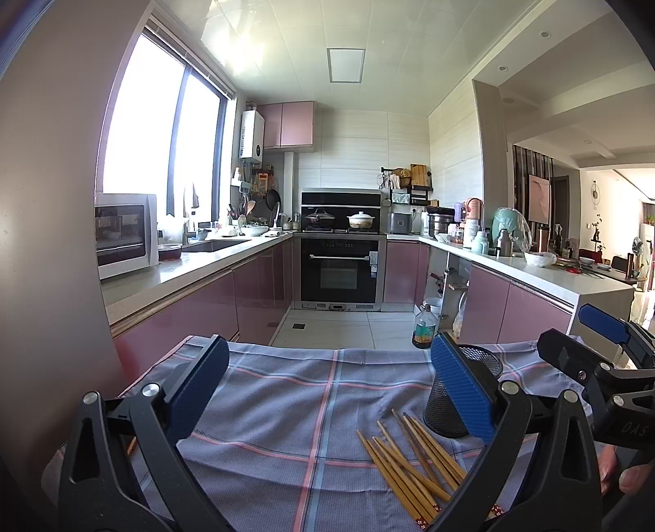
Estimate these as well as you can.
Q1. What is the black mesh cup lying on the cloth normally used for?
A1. Holding utensils or pens

Q2. Estimate how far from the lens the surface at 317,192 is.
A2. 108.8 inches from the camera.

Q3. Of the surface at 193,204 and the cloth at 287,409, is the latter farther from the camera? Yes or no?
A3. No

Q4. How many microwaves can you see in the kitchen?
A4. One

Q5. How far back from the lens is the chopsticks at 411,470?
A5. 7.5 inches or so.

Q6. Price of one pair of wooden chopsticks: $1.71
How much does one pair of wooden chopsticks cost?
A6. $1.71

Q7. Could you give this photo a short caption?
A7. Gripper arms reach over a checked cloth in a bright kitchen with purple cabinets.

